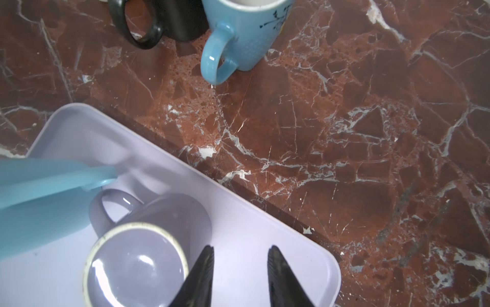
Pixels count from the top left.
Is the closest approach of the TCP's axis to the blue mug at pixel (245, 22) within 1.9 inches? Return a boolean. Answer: False
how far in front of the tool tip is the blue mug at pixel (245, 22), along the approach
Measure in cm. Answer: 9.9
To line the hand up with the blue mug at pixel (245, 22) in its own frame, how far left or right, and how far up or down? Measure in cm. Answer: right by 0.8 and up by 11.3
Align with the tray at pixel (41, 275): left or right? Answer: left
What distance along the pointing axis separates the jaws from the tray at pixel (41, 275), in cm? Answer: 5.8
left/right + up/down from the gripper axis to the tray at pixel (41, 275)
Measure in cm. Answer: left by 22.3 and down by 11.6
